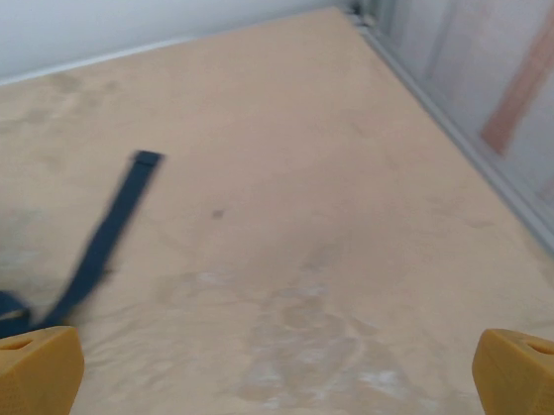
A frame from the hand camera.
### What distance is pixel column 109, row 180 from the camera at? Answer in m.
About 0.338 m.

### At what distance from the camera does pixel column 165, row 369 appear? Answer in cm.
About 24.8 cm.

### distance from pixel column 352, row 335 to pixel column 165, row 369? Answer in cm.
About 12.3 cm.

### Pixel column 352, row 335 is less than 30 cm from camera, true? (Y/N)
Y.

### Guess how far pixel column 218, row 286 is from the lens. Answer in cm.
About 28.0 cm.

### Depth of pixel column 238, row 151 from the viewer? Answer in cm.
About 35.4 cm.

